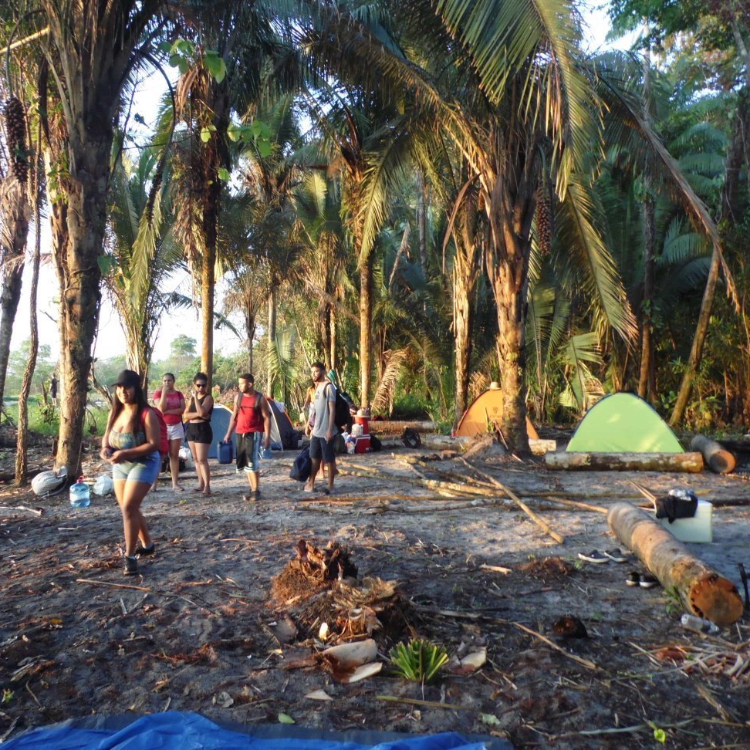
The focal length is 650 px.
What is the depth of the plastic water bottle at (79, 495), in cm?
794.9
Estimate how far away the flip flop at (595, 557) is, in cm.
535.4
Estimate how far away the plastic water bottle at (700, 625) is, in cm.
388.3
